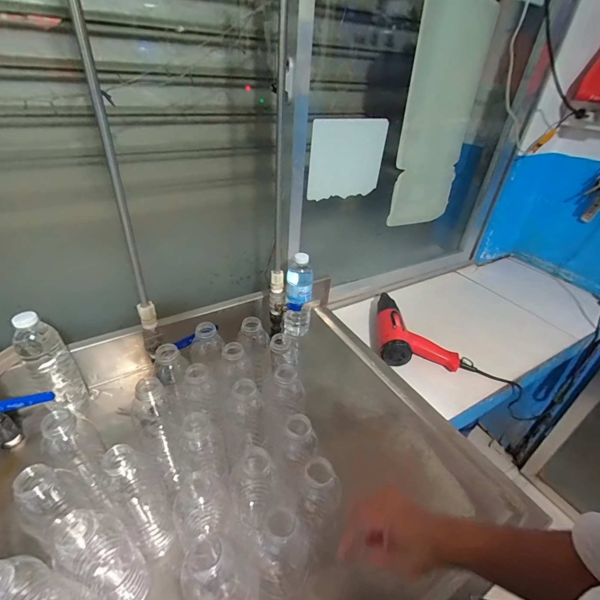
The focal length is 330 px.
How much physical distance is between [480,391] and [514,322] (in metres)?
0.350

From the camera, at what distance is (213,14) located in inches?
27.06

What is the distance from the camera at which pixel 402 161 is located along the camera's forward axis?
845 millimetres

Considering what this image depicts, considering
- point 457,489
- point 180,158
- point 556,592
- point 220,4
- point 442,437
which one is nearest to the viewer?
point 556,592

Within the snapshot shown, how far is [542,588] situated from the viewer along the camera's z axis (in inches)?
12.83

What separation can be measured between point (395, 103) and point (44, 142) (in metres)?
0.881

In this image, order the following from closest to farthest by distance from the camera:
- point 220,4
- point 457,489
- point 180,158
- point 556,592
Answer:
point 556,592 < point 457,489 < point 220,4 < point 180,158

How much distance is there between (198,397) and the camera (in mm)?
463

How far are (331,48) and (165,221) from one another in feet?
1.970

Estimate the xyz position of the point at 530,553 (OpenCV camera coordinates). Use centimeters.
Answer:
(23.3, 25.6, 34.0)

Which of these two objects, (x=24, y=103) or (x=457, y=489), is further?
(x=24, y=103)

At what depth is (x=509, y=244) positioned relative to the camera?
123.3 cm

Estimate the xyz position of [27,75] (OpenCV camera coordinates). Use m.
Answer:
(-0.510, -0.421, 0.616)

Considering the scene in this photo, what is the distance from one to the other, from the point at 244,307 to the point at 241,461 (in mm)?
342

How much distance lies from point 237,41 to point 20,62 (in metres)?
0.420

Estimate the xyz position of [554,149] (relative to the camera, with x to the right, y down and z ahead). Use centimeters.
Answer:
(82.2, -48.7, 107.2)

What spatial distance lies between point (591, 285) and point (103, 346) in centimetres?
146.7

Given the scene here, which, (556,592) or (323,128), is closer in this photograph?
(556,592)

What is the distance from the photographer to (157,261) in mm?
733

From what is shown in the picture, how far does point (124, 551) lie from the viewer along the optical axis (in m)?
0.430

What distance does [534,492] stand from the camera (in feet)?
4.714

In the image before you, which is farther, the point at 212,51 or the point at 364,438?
the point at 212,51

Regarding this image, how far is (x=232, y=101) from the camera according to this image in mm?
797
